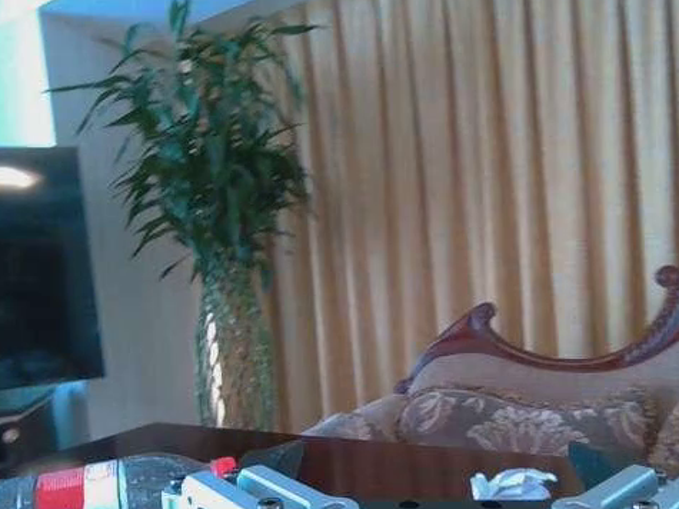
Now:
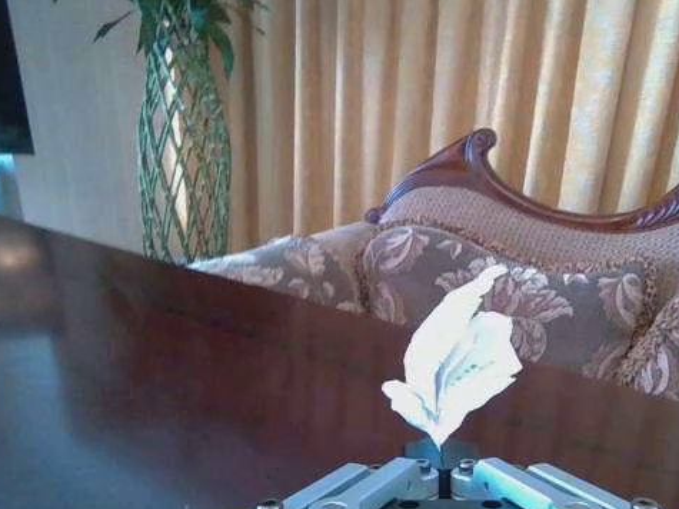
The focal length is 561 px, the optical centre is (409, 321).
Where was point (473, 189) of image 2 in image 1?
[484, 352]
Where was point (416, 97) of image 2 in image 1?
[421, 284]
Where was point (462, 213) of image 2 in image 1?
[479, 374]
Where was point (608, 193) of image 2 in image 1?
[597, 338]
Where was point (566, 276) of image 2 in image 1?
[577, 413]
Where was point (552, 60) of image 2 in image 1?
[528, 240]
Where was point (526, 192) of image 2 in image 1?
[529, 347]
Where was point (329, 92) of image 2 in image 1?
[346, 289]
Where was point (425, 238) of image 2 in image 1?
[451, 399]
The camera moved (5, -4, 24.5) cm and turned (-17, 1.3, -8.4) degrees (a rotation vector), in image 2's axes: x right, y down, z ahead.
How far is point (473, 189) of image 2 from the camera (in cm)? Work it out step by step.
Same point in image 1: (484, 352)
Lens distortion: small
Without the rotation = (484, 352) rotated by (17, -1.3, 8.4) degrees = (480, 194)
Parallax in x = 480 - 473 = 7 px, too small to triangulate
Estimated depth ≈ 153.0 cm
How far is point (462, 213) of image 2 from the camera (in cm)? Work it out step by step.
Same point in image 1: (479, 374)
Lens distortion: small
Without the rotation = (479, 374) rotated by (17, -1.3, 8.4) degrees = (471, 215)
Parallax in x = 471 - 462 = 9 px, too small to triangulate
Estimated depth ≈ 149.8 cm
